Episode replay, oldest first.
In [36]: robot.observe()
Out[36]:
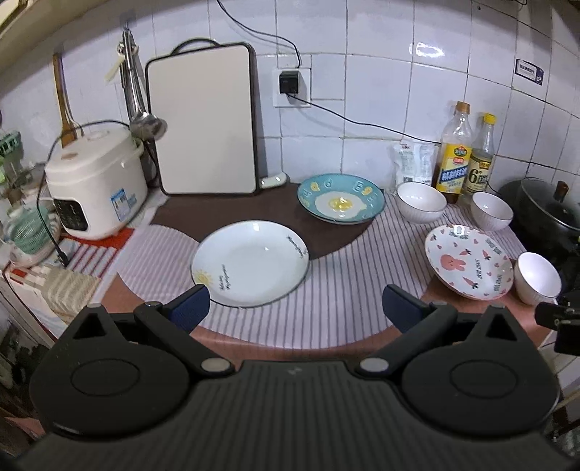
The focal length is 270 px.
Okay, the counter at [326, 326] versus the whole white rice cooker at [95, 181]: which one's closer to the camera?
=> the counter
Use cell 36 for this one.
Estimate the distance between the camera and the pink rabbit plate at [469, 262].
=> 44.8 centimetres
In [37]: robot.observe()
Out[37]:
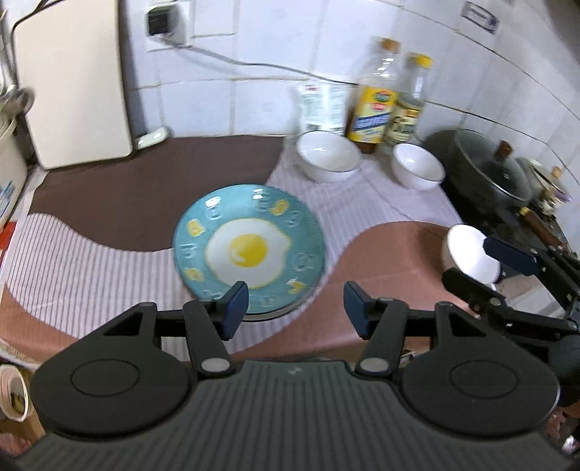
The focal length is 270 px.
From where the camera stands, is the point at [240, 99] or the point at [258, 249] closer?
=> the point at [258, 249]
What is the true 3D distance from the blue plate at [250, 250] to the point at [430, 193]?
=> 41.4 centimetres
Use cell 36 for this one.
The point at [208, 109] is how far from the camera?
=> 56.8 centimetres
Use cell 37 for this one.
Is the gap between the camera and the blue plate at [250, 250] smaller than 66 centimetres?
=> yes
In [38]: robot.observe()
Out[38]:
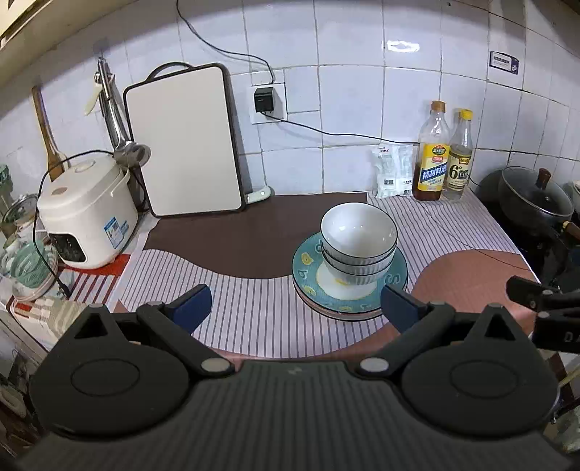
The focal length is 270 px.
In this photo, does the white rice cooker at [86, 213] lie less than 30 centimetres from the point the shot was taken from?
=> no
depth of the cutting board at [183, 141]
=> 59.6 centimetres
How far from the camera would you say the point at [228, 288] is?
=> 49.5 centimetres
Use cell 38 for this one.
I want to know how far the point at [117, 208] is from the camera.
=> 56.5 centimetres
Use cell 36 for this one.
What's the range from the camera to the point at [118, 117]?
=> 61.3 centimetres
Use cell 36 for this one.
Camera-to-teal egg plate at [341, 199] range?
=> 63.6 centimetres
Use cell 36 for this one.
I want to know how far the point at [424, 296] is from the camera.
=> 40.9 centimetres
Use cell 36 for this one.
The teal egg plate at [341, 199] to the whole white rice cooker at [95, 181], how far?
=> 56.7 centimetres
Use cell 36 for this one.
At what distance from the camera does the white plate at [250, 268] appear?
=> 47.7 centimetres
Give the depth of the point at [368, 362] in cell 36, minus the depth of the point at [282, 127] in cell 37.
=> -51.7 centimetres
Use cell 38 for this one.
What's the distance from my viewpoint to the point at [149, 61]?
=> 49.3 centimetres
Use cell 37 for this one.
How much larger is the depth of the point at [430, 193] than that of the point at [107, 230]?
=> 17.3 centimetres
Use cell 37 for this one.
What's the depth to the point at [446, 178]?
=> 56.3 centimetres
